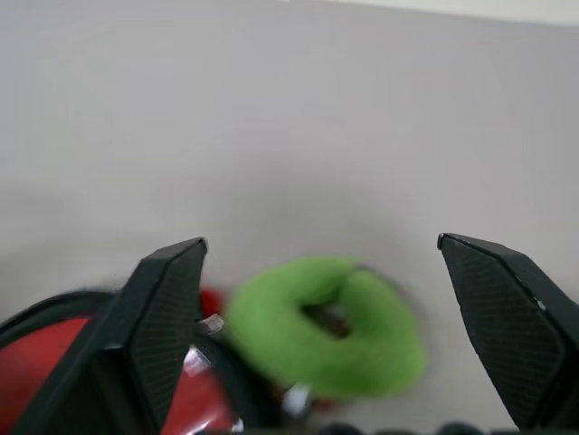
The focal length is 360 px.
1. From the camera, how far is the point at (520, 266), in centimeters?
7.3 cm
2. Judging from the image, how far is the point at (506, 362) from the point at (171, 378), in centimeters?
7.1 cm
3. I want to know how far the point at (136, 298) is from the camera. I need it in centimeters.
6.7 cm
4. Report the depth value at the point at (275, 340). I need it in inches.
5.3 in
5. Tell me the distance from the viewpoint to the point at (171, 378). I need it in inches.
3.0 in
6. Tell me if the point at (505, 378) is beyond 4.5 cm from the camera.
Yes
